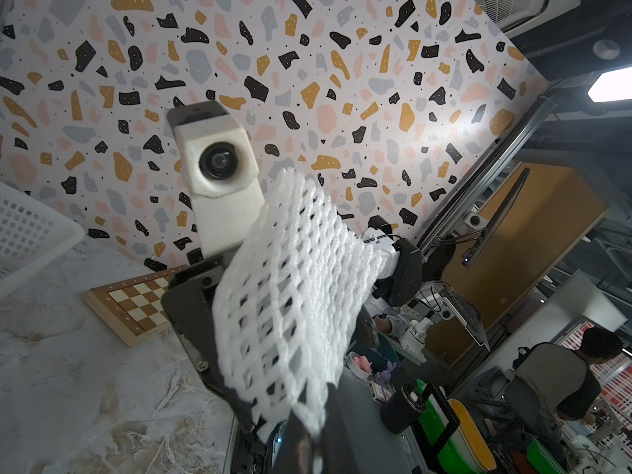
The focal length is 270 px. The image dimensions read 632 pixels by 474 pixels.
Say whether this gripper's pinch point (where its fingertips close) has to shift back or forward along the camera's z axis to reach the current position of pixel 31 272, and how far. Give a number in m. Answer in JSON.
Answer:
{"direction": "forward", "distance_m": 0.270}

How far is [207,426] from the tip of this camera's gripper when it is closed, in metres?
0.463

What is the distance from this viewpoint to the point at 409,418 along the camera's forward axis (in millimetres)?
709

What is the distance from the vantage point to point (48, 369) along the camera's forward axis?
372 millimetres

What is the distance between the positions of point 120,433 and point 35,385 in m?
0.122

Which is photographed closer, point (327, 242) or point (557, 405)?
point (327, 242)

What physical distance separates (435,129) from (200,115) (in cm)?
70.4

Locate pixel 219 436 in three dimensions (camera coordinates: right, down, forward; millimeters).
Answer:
(-163, 315, 441)

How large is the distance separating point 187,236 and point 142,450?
0.446 metres

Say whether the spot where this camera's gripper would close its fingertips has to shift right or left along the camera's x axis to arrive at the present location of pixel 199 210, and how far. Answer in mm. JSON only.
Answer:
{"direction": "left", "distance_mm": 63}

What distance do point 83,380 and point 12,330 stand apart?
0.118 metres

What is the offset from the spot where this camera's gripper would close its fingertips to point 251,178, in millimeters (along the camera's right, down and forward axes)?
(-36, -83, 50)

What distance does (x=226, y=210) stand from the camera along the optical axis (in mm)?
146

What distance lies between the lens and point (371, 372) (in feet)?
2.885

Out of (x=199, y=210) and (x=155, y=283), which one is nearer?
(x=199, y=210)

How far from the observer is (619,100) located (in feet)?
1.629

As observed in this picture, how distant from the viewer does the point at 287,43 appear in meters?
0.612

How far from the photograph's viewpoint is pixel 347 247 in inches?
4.68

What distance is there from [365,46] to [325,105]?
0.151 meters

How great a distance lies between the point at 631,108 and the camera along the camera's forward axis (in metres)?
0.500

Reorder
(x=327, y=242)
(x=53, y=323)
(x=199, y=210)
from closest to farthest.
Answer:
(x=327, y=242) → (x=199, y=210) → (x=53, y=323)

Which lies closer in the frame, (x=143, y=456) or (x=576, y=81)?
(x=143, y=456)

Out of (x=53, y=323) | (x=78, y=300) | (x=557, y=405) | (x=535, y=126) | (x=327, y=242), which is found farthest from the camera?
(x=557, y=405)

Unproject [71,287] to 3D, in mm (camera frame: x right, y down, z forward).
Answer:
(-444, 86, 489)

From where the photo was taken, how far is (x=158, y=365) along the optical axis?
0.474 metres

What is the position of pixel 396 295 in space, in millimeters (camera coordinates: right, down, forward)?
(126, 86, 409)

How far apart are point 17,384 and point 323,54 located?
751 millimetres
